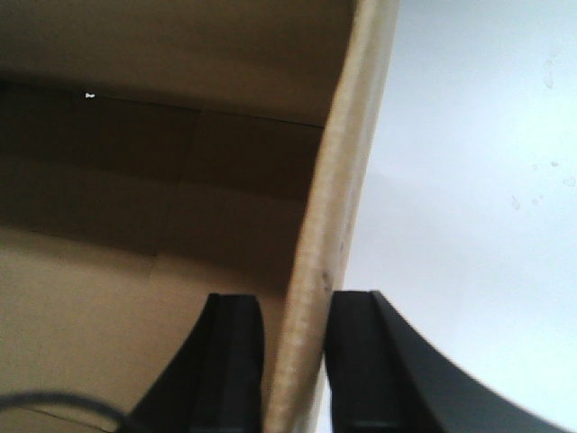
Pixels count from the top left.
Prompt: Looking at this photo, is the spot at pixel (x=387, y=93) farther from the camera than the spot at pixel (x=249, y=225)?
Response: Yes

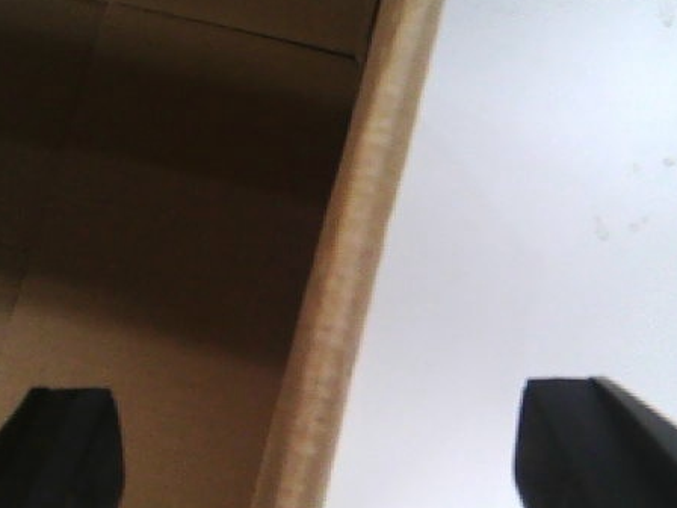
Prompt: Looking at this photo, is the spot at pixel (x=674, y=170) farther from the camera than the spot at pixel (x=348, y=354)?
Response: Yes

